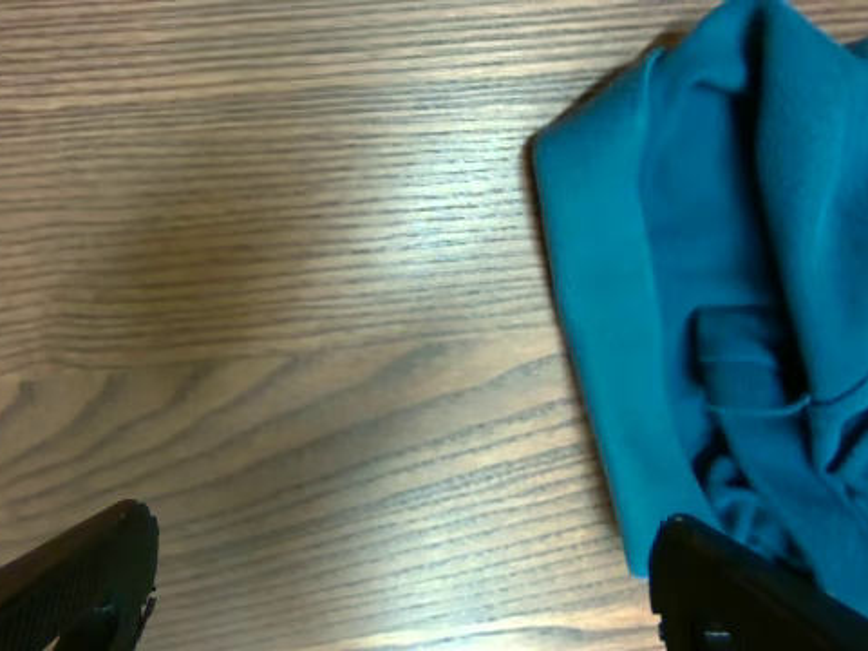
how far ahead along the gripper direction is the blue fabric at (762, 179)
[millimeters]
134 millimetres
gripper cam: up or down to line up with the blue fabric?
up
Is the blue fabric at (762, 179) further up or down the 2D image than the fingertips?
up
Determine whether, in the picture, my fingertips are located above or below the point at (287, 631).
above
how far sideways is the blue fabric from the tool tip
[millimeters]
right by 123 millimetres
